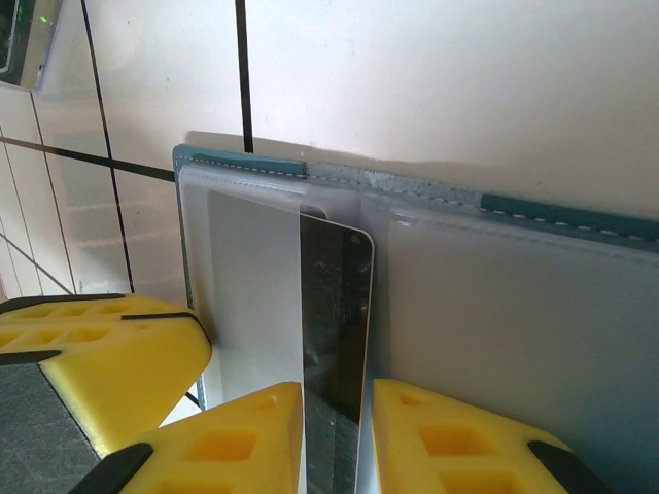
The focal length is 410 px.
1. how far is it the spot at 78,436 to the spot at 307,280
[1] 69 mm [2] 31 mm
1
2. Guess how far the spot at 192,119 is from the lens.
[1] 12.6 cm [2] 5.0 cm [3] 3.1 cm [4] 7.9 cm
1
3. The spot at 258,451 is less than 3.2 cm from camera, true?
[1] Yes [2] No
2
